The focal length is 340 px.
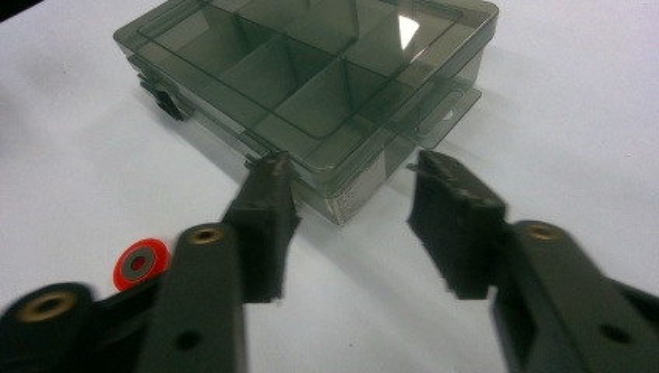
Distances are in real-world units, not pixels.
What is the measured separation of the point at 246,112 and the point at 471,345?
0.14 metres

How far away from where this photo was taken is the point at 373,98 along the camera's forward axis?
0.15 meters

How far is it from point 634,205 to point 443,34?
118 millimetres

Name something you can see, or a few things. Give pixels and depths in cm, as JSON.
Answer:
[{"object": "box", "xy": [311, 86], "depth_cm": 16.9}]

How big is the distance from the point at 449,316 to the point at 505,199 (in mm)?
64

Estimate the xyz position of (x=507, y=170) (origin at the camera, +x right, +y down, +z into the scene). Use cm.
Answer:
(9.0, -0.8, 17.0)

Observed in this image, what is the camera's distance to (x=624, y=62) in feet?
0.63

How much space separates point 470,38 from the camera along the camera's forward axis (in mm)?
164

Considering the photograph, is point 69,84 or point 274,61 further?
point 69,84

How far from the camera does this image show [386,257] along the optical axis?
15.5cm

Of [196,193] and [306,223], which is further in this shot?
[196,193]

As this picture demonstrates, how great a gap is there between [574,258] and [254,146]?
12.8cm

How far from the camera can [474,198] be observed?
0.08 m

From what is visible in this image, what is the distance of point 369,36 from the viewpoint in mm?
185

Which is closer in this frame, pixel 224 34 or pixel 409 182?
pixel 409 182

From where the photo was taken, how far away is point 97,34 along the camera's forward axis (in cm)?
33.5

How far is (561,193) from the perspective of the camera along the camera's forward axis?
0.515 feet

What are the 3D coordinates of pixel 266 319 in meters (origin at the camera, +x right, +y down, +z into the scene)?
(-0.028, 0.059, 0.149)
